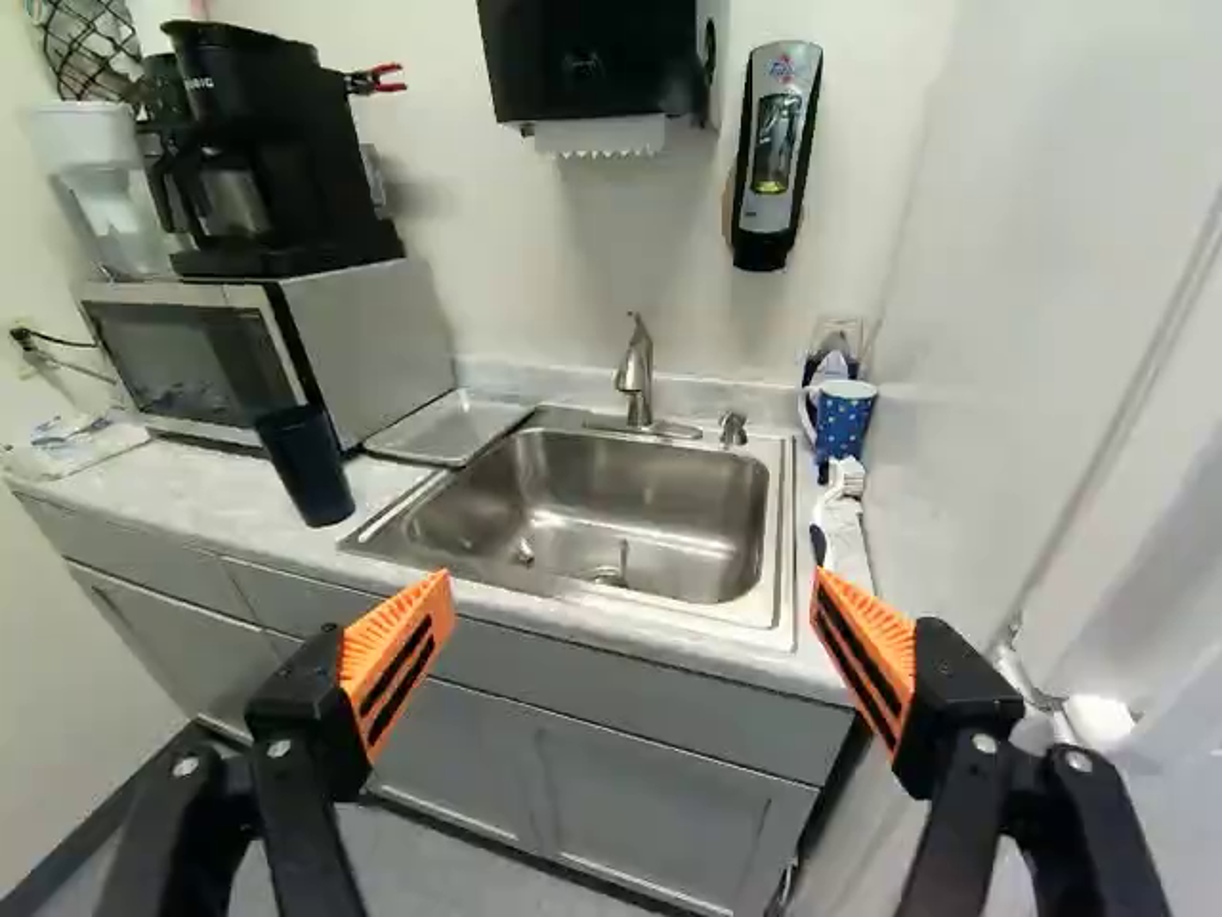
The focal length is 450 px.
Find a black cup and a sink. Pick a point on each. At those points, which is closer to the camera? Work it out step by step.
Black cup: at (306, 467), depth ~ 60.7 cm
Sink: at (611, 512), depth ~ 95.5 cm
Depths: 60.7 < 95.5
Closer: black cup
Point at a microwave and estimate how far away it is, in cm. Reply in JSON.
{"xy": [247, 352], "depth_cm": 69.2}
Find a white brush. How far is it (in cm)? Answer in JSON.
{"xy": [841, 505], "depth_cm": 67.8}
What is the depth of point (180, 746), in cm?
111.3
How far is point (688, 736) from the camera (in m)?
0.559
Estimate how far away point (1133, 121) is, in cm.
21.2
